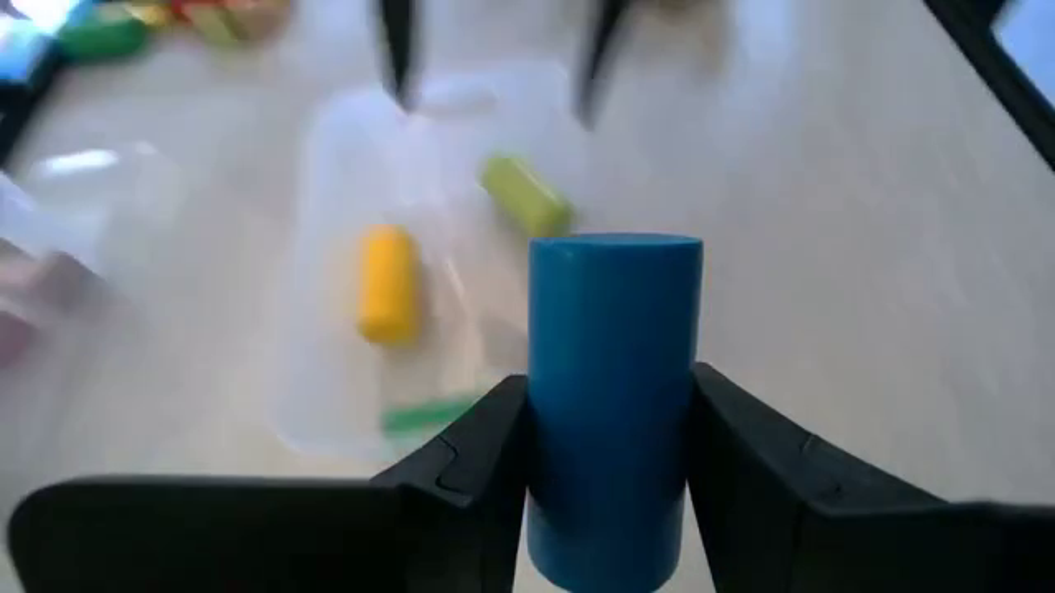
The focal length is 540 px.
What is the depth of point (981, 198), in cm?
29.5
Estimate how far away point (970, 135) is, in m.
0.318
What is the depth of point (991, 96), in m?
0.330
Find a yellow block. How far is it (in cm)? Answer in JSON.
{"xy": [386, 322], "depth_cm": 27.1}
